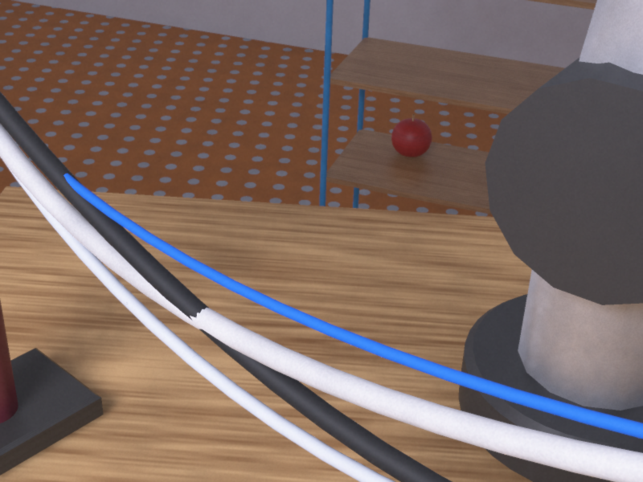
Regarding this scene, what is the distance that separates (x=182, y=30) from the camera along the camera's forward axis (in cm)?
279.7

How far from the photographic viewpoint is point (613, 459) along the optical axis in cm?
22.0

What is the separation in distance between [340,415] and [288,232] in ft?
1.21

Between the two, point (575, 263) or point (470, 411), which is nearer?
point (575, 263)

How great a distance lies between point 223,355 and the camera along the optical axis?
0.54 m

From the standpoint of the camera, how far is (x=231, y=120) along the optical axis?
231.3cm

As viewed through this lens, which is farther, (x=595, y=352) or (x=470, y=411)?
(x=470, y=411)

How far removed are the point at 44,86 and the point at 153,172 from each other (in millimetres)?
533

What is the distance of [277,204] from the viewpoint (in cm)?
68.2

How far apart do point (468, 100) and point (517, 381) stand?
87.8 cm

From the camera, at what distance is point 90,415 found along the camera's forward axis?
49.0 centimetres

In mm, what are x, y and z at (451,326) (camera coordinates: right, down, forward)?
(74, 49, 571)

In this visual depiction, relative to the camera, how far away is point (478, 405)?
47.8cm

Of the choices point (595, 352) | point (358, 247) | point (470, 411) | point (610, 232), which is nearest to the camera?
point (610, 232)

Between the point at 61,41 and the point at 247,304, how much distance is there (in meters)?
2.29

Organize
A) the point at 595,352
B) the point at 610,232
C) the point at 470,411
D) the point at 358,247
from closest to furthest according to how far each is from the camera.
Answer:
1. the point at 610,232
2. the point at 595,352
3. the point at 470,411
4. the point at 358,247

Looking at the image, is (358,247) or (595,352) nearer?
(595,352)

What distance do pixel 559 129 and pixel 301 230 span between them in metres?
0.28

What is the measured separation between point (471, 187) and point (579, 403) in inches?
38.58

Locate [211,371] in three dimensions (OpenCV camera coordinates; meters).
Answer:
(-0.036, 0.042, 0.326)

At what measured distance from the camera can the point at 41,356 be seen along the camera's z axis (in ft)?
1.68

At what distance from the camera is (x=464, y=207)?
1388 mm

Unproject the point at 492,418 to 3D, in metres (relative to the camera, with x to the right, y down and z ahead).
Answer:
(0.080, 0.083, 0.470)
